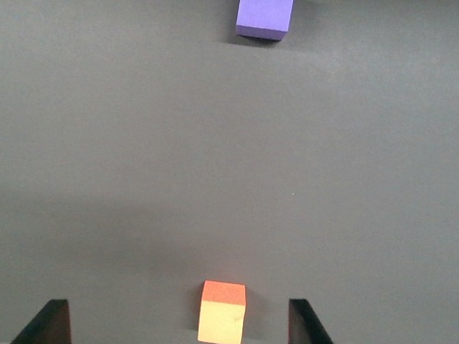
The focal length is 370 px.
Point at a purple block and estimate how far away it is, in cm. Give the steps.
Location: (267, 4)
Opposite edges: (239, 2), (291, 9)
Size in pixels = √((291 - 239)² + (9 - 2)²) = 52 px
Real size ≈ 6.0 cm
Distance = focal length · real size / size in pixels = 370 · 6.0 / 52 = 42.7 cm
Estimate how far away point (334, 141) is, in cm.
50.7
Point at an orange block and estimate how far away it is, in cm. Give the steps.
Location: (223, 312)
Opposite edges: (200, 310), (244, 316)
Size in pixels = √((244 - 200)² + (316 - 310)²) = 44 px
Real size ≈ 6.0 cm
Distance = focal length · real size / size in pixels = 370 · 6.0 / 44 = 50.5 cm
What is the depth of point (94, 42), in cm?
51.7
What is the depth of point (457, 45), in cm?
47.0
